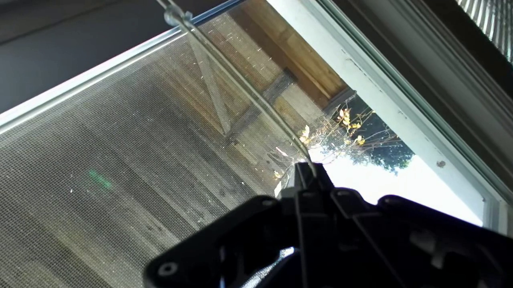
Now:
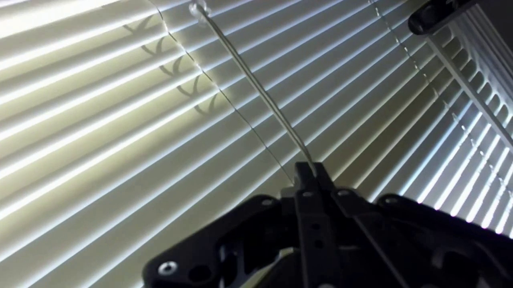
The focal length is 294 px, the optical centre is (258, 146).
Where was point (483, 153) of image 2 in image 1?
out of view
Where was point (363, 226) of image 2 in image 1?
on the gripper
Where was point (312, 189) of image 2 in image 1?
on the gripper
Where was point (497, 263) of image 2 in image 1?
on the gripper
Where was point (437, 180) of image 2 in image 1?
out of view
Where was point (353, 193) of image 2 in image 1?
on the gripper
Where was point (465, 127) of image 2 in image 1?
out of view
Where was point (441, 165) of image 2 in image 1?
out of view
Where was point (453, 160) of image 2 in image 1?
out of view
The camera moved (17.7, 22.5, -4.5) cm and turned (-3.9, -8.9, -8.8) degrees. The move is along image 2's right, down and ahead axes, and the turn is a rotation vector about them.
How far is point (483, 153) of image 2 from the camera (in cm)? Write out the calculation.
Match in image 1: out of view, so can't triangulate
Depth by eye ≈ 39.2 cm
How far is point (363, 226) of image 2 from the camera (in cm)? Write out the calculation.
Match in image 1: it moves with the camera, so can't triangulate
Depth by eye ≈ 9.8 cm
